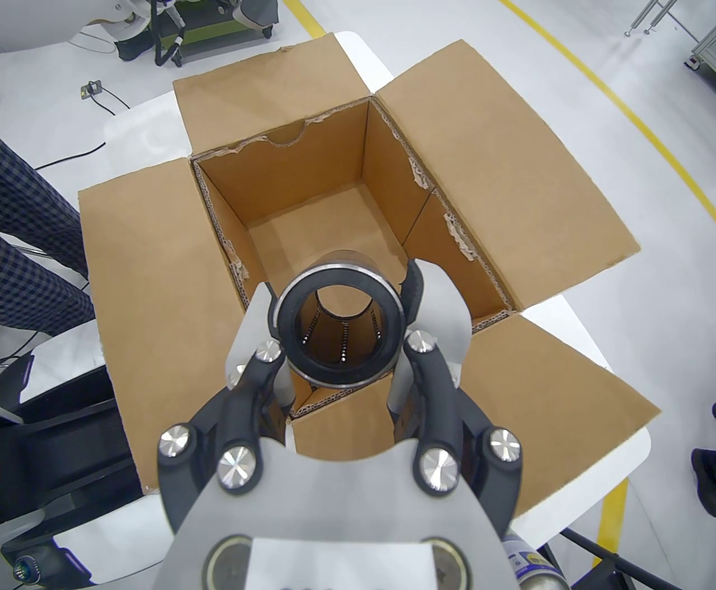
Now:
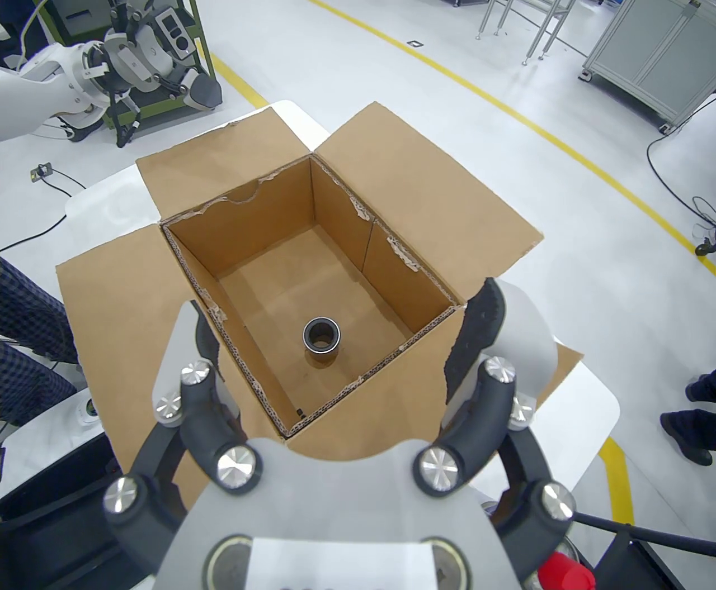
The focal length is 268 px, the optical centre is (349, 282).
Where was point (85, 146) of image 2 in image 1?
[135, 66]
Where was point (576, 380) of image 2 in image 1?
hidden
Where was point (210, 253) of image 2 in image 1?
[242, 198]
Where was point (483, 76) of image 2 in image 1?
[578, 39]
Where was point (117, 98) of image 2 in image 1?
[160, 7]
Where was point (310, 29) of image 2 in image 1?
out of view
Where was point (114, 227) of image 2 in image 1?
[151, 155]
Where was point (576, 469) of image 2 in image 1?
[588, 502]
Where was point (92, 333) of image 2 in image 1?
[107, 270]
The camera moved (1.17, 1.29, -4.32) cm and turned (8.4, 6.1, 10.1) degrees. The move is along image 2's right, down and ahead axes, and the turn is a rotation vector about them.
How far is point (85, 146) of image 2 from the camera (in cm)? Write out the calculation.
Match in image 1: (135, 66)
Lens distortion: too large to triangulate
Depth by eye ≈ 135.8 cm
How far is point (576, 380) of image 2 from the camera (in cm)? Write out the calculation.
Match in image 1: hidden, so can't triangulate
Depth by eye ≈ 41.4 cm
